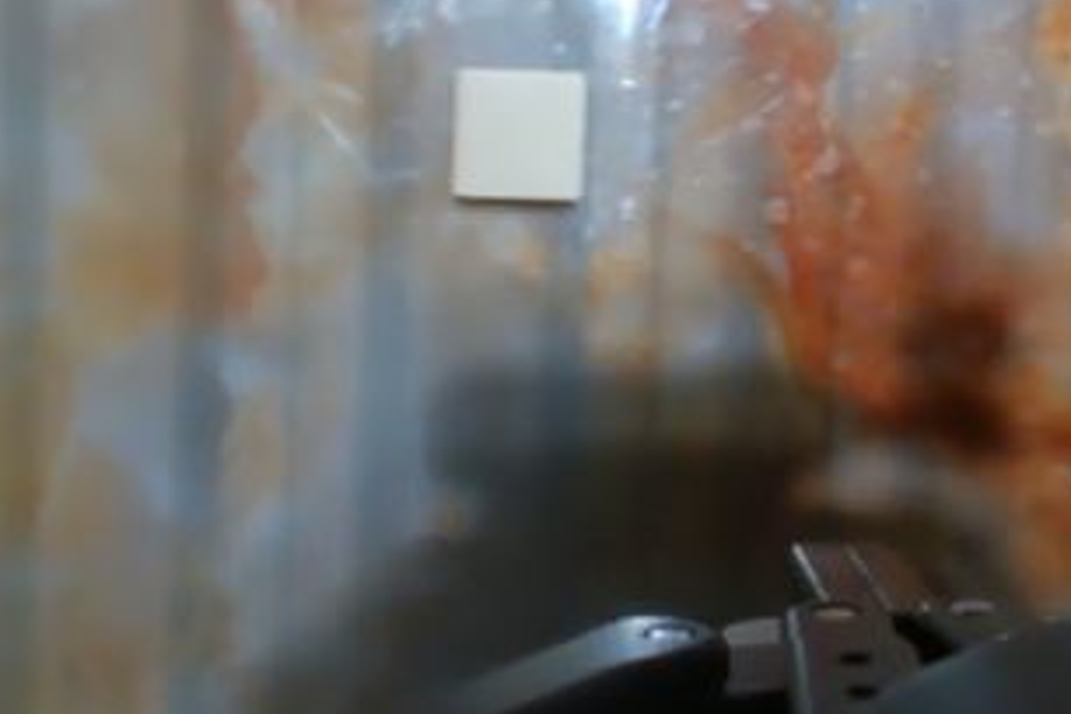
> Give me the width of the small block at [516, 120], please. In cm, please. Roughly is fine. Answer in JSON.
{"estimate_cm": 3}
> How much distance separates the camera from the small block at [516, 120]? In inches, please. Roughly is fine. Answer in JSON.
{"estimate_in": 14}
